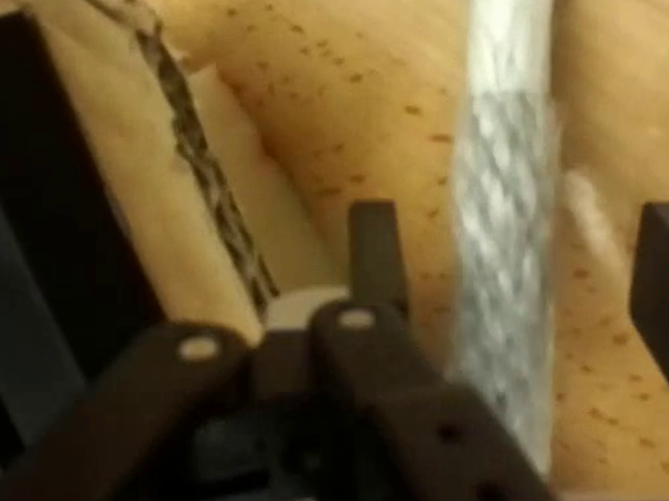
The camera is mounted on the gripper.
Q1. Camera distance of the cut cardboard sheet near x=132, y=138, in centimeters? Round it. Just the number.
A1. 16

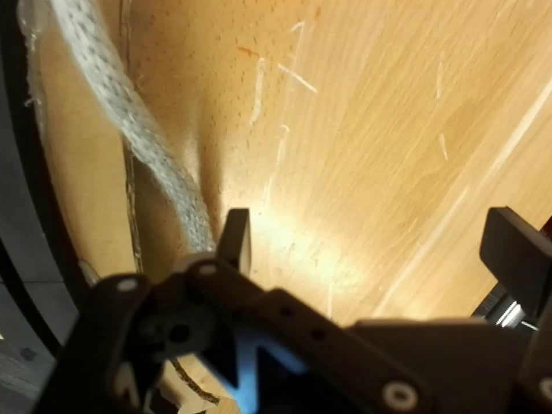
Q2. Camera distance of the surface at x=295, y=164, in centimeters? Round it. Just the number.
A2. 29

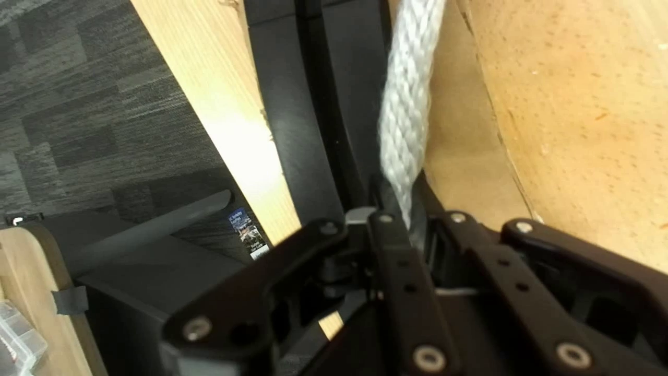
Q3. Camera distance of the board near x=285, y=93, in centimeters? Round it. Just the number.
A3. 19

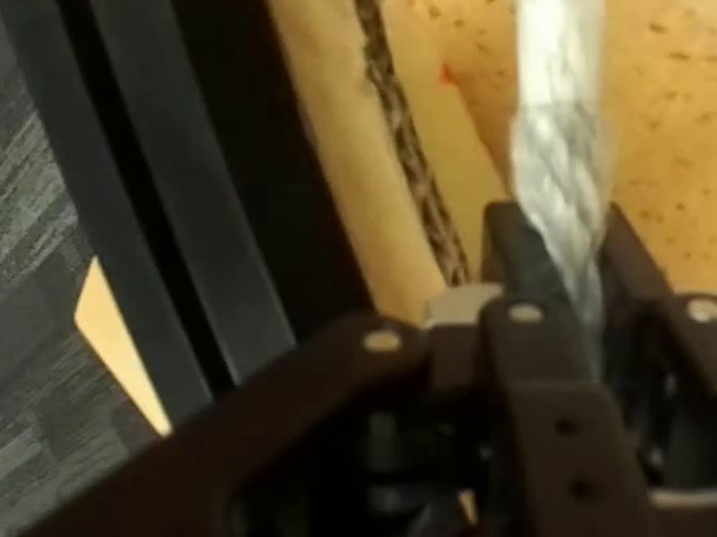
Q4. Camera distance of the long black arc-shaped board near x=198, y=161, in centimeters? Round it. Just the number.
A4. 17

